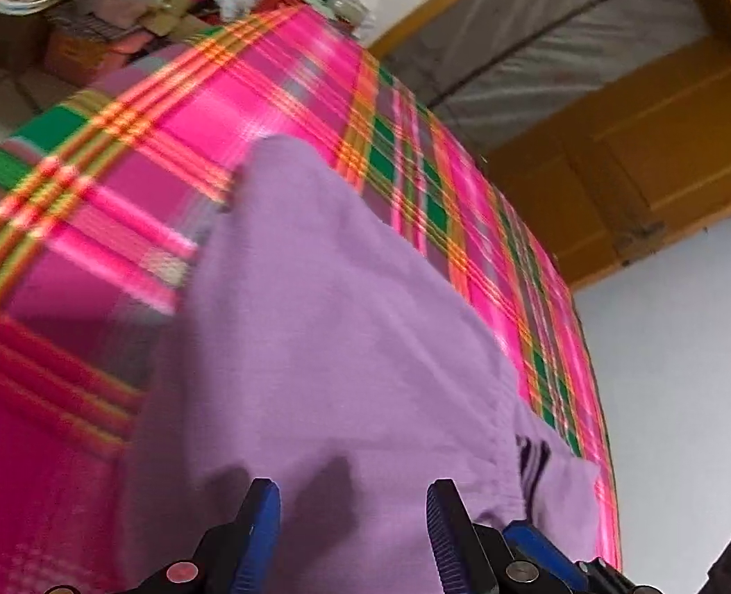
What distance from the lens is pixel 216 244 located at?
6.21 inches

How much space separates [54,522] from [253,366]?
0.089 metres

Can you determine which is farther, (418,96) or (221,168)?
(418,96)

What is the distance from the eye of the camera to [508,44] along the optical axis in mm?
1585

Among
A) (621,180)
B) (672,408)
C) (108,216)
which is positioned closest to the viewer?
(108,216)

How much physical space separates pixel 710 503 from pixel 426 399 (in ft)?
3.705

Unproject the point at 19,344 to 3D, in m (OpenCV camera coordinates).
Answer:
(-0.115, 0.010, 0.108)

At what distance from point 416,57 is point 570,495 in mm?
1840

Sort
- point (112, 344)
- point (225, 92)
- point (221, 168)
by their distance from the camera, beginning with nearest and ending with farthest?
point (112, 344)
point (221, 168)
point (225, 92)

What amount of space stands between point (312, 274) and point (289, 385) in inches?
2.10

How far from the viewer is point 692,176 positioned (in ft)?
3.393

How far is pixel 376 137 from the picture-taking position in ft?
1.335

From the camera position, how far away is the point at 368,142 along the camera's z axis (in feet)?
1.268

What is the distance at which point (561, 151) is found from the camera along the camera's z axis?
1.608 m

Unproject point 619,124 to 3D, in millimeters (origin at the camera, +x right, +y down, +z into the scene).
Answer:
(1011, -753, 1417)

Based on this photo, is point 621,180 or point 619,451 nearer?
point 619,451

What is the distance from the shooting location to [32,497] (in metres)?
0.089

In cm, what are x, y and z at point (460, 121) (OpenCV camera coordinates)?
(45.2, -86.7, 192.0)

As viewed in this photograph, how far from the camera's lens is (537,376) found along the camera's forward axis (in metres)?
0.436

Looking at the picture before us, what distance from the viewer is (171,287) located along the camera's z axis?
0.542 ft

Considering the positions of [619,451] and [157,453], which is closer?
[157,453]

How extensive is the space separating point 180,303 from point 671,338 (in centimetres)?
140.7

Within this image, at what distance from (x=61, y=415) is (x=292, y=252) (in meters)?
0.112
